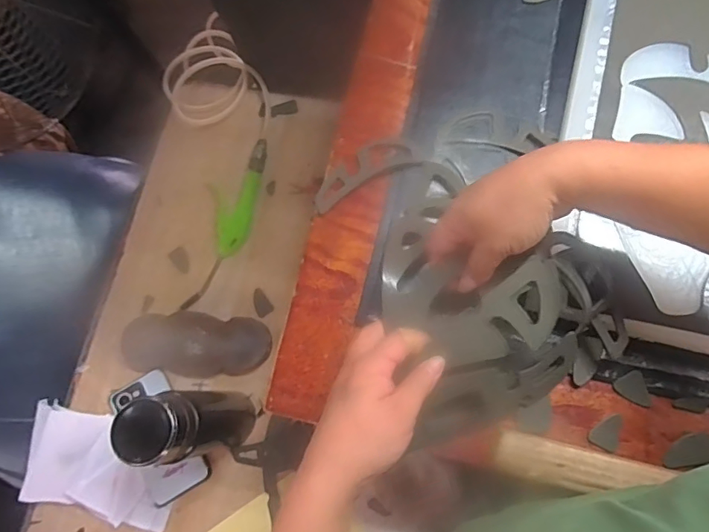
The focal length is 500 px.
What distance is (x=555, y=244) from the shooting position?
36.5 centimetres

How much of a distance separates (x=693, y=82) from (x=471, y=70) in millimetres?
197

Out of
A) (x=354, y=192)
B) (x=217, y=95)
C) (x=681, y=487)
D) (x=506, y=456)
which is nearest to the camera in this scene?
(x=681, y=487)

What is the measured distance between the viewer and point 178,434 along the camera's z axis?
1.611ft

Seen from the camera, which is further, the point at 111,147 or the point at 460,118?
the point at 111,147

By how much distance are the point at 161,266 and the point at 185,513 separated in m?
0.344

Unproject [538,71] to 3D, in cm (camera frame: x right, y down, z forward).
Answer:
(18.0, -19.0, 47.1)

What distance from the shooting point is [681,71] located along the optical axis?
41.5 cm

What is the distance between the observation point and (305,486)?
0.317 meters

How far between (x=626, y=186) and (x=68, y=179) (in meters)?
1.152

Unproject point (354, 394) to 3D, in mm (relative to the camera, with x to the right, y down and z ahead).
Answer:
(1, 86, 334)

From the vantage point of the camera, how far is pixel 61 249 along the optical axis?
1.013m

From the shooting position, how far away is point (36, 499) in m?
0.671

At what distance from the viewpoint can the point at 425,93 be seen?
48.1 cm

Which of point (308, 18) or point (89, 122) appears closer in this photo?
point (308, 18)

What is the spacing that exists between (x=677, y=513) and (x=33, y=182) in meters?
1.250

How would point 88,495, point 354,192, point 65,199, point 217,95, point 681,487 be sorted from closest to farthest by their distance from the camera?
point 681,487 < point 354,192 < point 88,495 < point 217,95 < point 65,199

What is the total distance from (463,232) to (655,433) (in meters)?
0.233

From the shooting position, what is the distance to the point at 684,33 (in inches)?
16.68

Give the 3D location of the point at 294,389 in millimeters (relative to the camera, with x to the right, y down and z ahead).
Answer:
(-51, 107, 435)

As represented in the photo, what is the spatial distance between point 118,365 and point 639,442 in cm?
66.3

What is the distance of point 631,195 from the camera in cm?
27.7

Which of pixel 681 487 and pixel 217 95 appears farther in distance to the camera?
pixel 217 95
